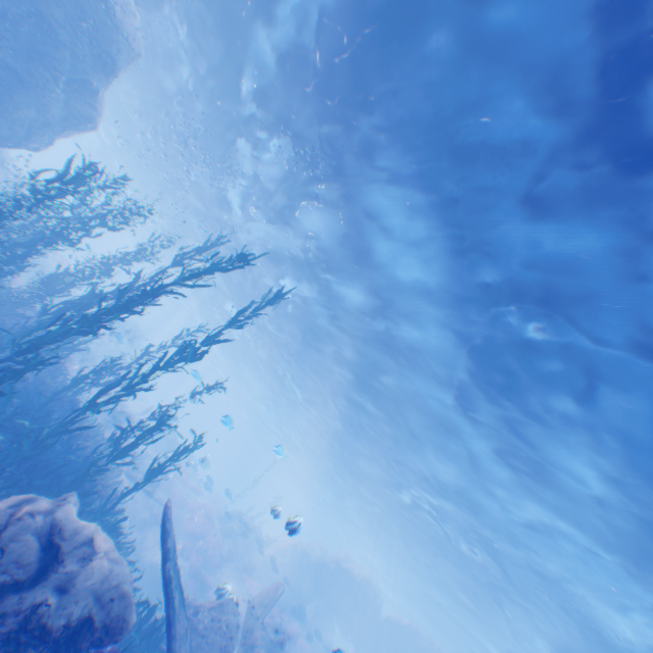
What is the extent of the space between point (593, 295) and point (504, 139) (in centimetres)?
432

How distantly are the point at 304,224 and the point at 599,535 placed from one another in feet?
54.8

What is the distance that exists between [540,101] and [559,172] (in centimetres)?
153

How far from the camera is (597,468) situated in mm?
10305

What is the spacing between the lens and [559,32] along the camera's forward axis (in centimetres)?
614

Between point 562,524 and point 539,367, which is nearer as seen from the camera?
point 539,367

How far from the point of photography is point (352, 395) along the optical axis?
2102cm

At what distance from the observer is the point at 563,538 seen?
13.1 meters

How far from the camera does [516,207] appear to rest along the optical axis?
8219mm

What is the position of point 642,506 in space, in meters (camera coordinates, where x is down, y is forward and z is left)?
(5.41, 9.81, -9.49)

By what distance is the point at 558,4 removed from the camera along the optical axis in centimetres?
597

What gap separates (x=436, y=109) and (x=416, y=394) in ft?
37.7

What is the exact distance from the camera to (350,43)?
927 cm

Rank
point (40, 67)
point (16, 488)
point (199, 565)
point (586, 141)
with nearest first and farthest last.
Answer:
point (586, 141) → point (16, 488) → point (40, 67) → point (199, 565)

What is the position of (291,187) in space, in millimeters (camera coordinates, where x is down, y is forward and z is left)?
(-6272, 14703, 1585)

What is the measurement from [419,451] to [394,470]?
4897 millimetres

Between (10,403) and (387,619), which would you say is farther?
(387,619)

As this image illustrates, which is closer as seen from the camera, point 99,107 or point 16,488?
point 16,488

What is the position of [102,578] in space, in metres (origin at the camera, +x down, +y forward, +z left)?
(3.98, 5.16, 3.54)

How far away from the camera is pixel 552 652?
60.8 ft

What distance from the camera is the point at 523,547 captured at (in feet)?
50.6

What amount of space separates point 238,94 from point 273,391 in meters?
27.2

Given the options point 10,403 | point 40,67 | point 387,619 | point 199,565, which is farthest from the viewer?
point 387,619
